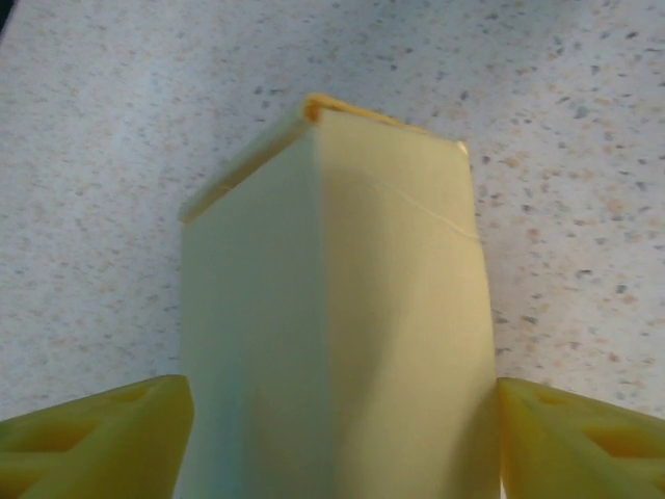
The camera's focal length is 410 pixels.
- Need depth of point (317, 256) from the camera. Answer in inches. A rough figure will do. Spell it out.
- three inches
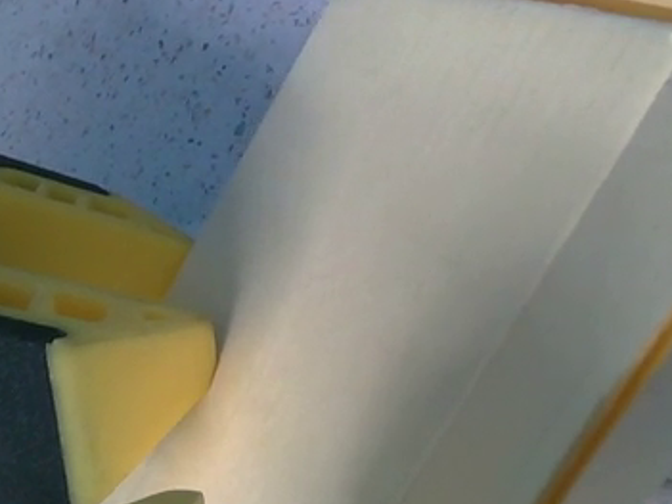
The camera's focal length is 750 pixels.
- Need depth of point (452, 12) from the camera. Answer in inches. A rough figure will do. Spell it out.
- five inches
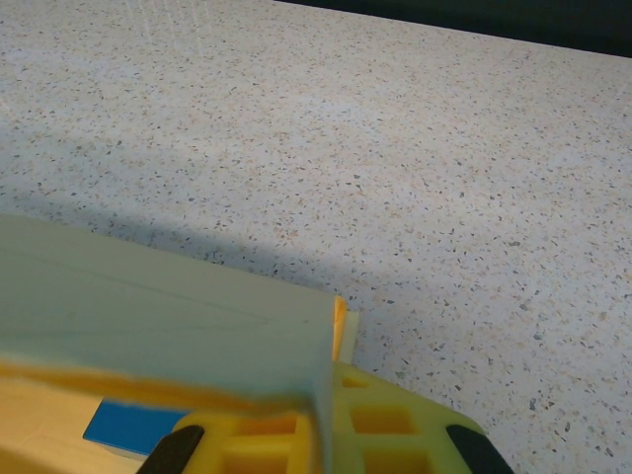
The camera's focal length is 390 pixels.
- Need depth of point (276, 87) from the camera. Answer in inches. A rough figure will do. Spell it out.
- thirteen inches
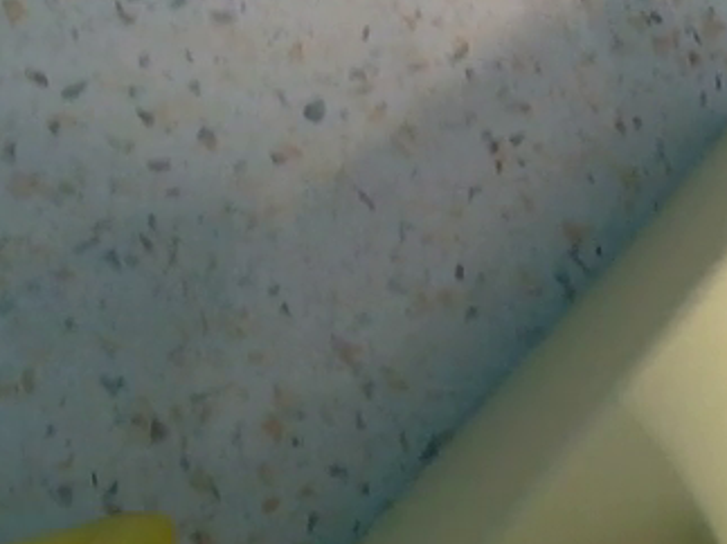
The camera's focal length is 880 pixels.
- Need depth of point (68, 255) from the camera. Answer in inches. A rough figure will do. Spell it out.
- five inches
